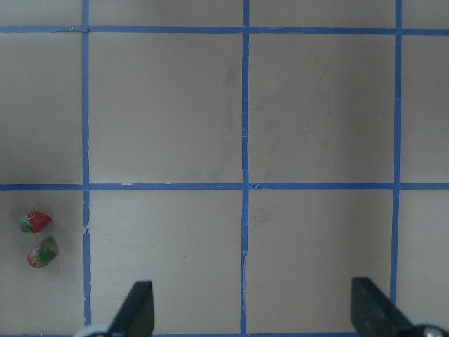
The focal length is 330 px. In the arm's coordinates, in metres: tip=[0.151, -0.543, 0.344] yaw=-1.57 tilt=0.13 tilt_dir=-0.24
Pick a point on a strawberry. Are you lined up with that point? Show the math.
Strawberry: at (33, 221)
Spot straight below the gripper: (229, 211)
Gap right in the picture: about -0.287 m
Gap up in the picture: about -0.005 m
Picture right, in the arm's axes = (cos(yaw), sin(yaw)) = (cos(-1.57), sin(-1.57)) = (0.001, -1.000)
Picture up, in the arm's axes = (-sin(yaw), cos(yaw)) = (1.000, 0.001)
Move = gap right * picture right + gap up * picture up = -0.287 * (0.001, -1.000) + (-0.005) * (1.000, 0.001) = (-0.005, 0.287) m
Goal = tip + move = (0.151, -0.543) + (-0.005, 0.287) = (0.146, -0.256) m
Distance to move = sqrt((-0.005)^2 + 0.287^2) = 0.287 m
Lined up (within 0.02 m)? 0.287 >= 0.02, so no
